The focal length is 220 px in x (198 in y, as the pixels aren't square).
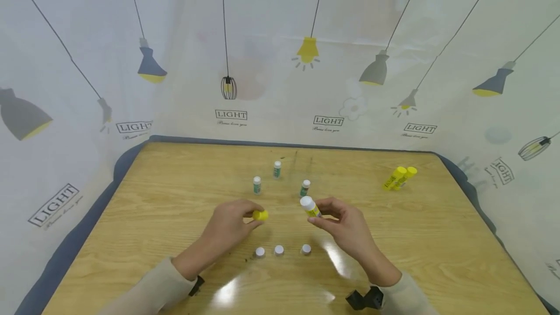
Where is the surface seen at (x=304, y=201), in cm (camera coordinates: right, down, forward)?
(4.8, 9.0, 41.0)

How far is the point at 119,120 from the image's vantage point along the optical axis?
57.6 cm

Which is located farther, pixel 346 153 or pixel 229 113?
pixel 346 153

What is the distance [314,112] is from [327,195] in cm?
27.4

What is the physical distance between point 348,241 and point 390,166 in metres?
0.446

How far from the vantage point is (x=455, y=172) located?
27.81 inches

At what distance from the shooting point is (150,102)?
1.890 ft

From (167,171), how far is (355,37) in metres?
0.623

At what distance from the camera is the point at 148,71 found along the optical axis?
0.501 metres

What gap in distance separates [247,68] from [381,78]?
353 millimetres

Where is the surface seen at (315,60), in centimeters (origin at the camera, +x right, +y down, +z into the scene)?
(8.9, -26.6, 53.8)

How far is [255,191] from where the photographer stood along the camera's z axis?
58.6 cm

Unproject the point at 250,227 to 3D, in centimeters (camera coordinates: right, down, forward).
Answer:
(-5.6, 15.2, 43.0)

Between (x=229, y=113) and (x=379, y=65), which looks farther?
(x=229, y=113)

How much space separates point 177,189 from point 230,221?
29.8cm

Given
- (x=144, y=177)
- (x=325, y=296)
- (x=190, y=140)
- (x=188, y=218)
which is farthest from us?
(x=190, y=140)

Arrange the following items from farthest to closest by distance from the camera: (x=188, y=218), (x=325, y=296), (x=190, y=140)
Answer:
(x=190, y=140) > (x=188, y=218) > (x=325, y=296)

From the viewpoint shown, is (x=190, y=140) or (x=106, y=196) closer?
(x=106, y=196)

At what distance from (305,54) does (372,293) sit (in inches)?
22.03

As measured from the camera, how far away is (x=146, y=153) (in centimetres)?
68.8

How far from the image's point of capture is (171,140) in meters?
0.717

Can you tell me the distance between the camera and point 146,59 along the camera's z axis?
48.3 cm

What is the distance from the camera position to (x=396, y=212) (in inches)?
23.59
